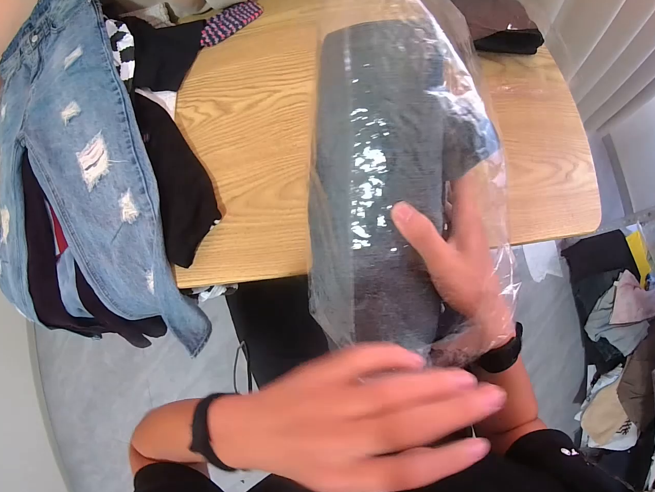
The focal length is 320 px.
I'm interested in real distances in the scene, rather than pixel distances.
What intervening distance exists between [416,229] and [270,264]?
0.749ft

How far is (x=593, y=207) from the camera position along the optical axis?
347mm

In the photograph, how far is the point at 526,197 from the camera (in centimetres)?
36.6

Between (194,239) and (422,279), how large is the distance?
30.2cm

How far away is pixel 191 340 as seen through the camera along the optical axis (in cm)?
51.4

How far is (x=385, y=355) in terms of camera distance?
157 mm

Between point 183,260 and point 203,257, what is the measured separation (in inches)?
1.19

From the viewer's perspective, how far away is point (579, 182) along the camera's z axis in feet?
1.164

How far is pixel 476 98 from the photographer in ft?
0.577

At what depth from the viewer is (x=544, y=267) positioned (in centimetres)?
102.1

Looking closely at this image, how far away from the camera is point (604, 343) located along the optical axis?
0.766 m

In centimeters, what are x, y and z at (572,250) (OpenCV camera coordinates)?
(89.3, 1.3, 90.0)

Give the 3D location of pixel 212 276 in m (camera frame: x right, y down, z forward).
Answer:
(-0.156, 0.040, 0.407)

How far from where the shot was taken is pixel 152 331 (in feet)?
1.717

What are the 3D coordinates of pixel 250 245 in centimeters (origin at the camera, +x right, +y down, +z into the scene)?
(-10.1, -0.1, 40.8)
